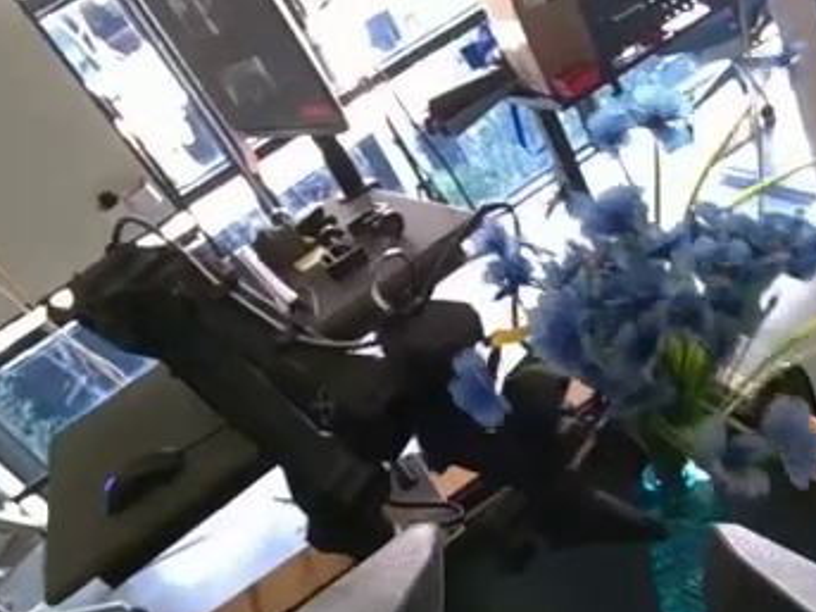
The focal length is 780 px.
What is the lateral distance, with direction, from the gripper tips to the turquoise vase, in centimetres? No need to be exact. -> 9 cm right
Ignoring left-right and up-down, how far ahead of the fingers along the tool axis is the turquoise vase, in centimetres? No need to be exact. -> 36 cm
